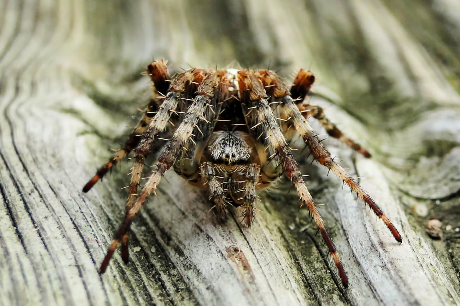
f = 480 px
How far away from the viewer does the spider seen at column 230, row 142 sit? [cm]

About 3.9cm.

